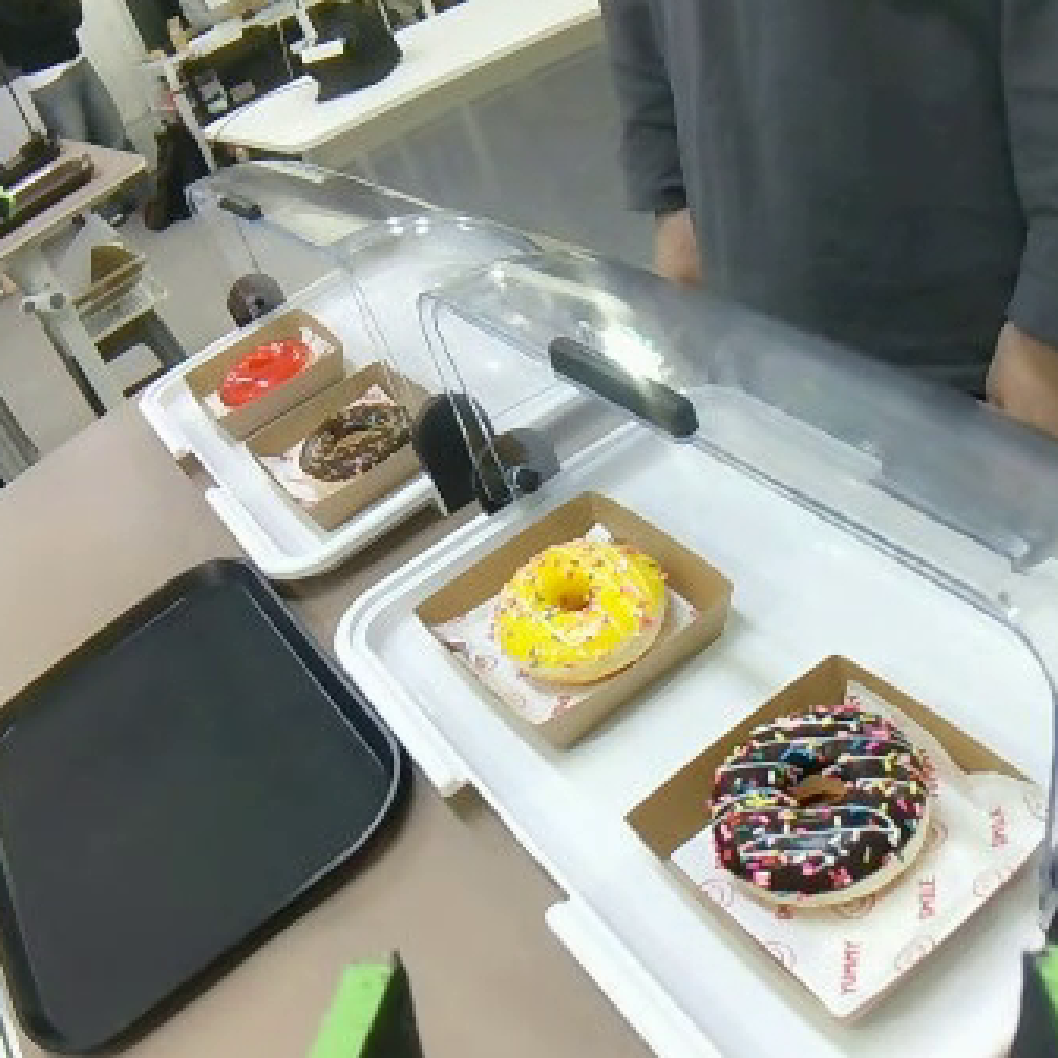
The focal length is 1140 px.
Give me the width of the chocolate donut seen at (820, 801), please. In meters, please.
0.088 meters
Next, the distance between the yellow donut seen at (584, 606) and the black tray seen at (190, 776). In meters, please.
0.263 meters
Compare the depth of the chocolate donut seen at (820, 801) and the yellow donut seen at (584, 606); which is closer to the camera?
The chocolate donut
